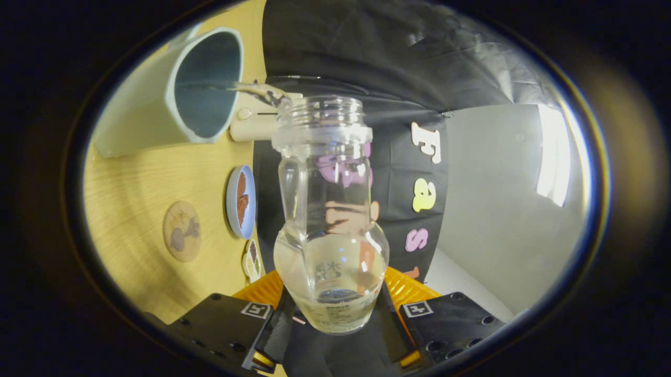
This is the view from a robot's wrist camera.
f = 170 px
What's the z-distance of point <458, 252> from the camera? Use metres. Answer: 1.446
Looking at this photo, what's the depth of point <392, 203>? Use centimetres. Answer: 104.2
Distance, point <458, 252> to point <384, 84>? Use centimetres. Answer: 189.5
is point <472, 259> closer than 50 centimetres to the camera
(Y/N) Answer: N
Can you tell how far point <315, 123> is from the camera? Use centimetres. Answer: 6.2
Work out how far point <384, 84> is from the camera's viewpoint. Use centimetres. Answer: 77.3
